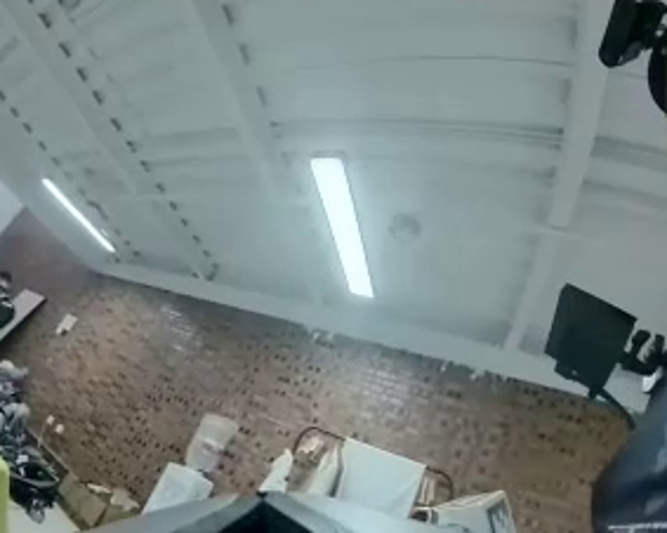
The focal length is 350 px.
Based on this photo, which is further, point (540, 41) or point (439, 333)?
point (439, 333)

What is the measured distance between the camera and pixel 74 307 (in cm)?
427.3

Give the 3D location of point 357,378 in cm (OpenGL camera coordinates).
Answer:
(21.2, -91.6, -287.5)

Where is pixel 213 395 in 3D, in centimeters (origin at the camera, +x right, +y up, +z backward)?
(-108.4, -118.2, -300.1)

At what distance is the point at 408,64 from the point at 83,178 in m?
3.651

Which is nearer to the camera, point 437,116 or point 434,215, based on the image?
point 437,116

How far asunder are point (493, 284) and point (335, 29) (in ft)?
6.545

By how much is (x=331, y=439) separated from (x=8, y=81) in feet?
14.379

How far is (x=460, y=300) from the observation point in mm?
2955

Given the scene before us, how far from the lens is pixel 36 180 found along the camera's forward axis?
3.472 meters

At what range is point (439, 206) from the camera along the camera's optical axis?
231.9 centimetres

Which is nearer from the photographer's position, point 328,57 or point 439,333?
point 328,57

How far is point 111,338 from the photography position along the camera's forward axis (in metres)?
3.732

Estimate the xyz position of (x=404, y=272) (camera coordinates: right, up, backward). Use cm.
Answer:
(57.6, -4.3, -295.2)

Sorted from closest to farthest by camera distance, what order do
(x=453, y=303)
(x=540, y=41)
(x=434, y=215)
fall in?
(x=540, y=41) → (x=434, y=215) → (x=453, y=303)

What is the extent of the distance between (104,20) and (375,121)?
6.126 feet

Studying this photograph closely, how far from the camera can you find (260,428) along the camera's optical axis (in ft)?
8.925

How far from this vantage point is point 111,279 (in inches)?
175.00

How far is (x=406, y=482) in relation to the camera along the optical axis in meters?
1.931

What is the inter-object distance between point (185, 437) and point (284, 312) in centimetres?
151.6

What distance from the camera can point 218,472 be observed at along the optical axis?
251.0 cm

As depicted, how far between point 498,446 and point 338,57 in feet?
8.721

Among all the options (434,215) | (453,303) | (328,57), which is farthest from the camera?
(453,303)
